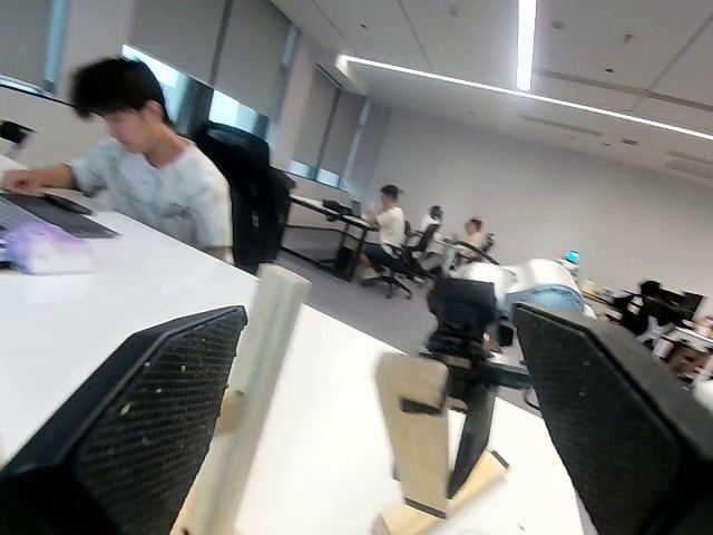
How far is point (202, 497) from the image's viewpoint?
0.828ft

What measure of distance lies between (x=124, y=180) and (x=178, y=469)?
1244mm

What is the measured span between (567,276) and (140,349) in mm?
318

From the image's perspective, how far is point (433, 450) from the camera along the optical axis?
0.175 metres

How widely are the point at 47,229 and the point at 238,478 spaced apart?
0.605 meters

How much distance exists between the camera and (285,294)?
0.244 m

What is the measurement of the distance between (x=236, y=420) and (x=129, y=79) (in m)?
1.008

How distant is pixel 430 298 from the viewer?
0.222 meters

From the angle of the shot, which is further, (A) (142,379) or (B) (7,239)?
(B) (7,239)

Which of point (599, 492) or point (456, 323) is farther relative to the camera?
point (456, 323)

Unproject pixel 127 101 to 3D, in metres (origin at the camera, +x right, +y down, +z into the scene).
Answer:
(-0.609, -0.478, 0.854)

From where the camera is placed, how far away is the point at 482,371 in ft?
0.745

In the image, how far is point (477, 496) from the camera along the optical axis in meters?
0.421

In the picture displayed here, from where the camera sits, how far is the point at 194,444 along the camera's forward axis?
0.072 metres

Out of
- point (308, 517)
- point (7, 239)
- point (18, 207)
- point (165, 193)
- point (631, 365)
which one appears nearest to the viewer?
point (631, 365)

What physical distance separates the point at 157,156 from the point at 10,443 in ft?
3.023

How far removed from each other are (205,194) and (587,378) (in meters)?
1.141

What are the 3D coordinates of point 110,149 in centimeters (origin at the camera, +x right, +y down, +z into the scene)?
(-78.6, -43.0, 103.2)

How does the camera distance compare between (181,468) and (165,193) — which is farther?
(165,193)

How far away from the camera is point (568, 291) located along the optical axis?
282mm

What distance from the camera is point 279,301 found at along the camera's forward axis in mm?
246

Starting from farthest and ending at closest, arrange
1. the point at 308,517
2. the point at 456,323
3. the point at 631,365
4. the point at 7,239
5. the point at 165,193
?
the point at 165,193 → the point at 7,239 → the point at 308,517 → the point at 456,323 → the point at 631,365

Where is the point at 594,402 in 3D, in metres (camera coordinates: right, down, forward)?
(0.042, 0.021, 0.062)
